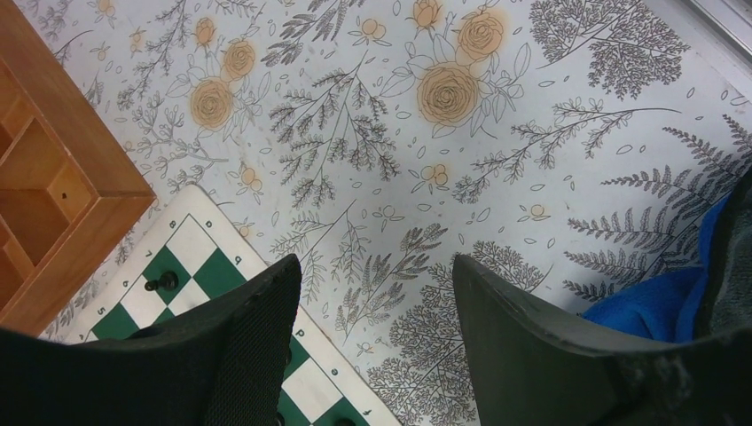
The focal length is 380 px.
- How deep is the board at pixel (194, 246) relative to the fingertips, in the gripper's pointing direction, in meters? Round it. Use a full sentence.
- Measured along the approach axis, the fingertips are short of the board at pixel (194, 246) by 0.10m.
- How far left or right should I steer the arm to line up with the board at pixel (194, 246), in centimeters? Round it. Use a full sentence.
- For the fingers to line up with the board at pixel (194, 246), the hand should shift 15cm to the left.
